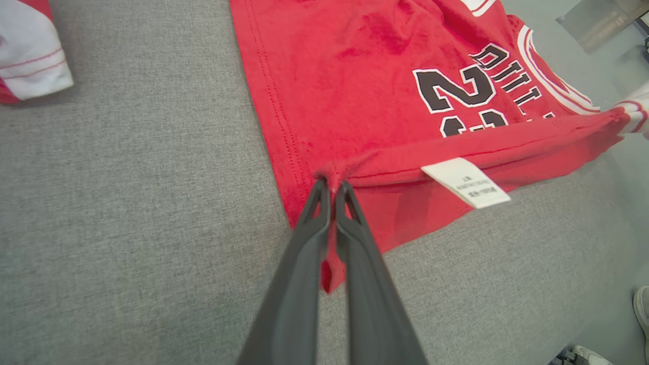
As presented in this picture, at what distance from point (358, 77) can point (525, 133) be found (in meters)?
0.120

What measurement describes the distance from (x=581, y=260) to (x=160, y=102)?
0.365 m

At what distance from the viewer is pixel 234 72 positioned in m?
0.169

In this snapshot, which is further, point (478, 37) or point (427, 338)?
point (478, 37)

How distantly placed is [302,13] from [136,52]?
0.127 m

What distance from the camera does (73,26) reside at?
0.149m

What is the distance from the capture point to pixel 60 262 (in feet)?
0.348

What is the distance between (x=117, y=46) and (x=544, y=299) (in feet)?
1.179

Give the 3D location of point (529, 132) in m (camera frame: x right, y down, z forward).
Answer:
(0.137, -0.027, 0.158)

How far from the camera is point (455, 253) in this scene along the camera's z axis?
0.559 ft

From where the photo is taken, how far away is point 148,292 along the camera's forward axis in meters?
0.113

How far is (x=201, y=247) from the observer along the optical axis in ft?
0.411

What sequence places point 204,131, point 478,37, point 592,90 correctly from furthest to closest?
point 592,90 > point 478,37 > point 204,131

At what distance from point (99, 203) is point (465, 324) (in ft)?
0.738

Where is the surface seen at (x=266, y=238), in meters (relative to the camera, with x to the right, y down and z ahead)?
(-0.031, 0.036, 0.136)

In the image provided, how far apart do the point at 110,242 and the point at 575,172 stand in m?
0.396

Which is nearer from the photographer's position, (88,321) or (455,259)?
(88,321)

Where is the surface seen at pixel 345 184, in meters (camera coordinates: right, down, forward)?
(0.009, 0.004, 0.098)

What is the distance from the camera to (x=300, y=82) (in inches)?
6.92

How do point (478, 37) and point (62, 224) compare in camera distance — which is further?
point (478, 37)

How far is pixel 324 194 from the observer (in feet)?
0.305

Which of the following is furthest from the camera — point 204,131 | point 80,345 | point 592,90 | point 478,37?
point 592,90

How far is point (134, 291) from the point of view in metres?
0.111
